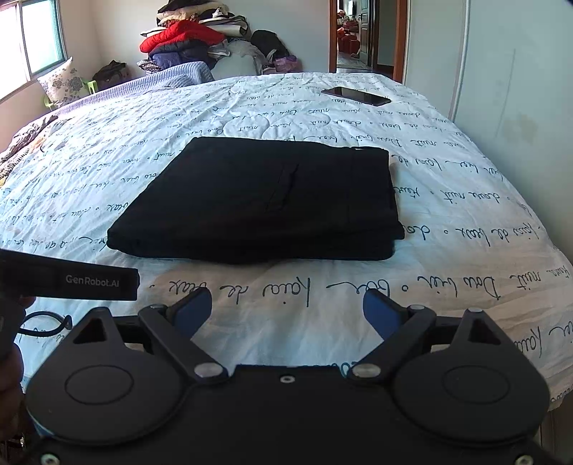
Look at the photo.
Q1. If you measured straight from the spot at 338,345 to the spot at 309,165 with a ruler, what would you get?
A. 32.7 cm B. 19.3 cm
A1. B

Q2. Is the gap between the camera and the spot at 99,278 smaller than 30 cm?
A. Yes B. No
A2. A

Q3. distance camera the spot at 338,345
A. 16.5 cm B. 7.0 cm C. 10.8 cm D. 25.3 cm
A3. A

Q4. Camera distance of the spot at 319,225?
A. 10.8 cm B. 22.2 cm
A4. B

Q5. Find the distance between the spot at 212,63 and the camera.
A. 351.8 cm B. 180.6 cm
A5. B

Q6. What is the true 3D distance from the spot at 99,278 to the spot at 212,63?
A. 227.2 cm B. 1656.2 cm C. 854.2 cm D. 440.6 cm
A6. A

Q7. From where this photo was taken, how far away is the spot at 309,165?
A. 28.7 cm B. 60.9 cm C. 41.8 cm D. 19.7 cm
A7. A

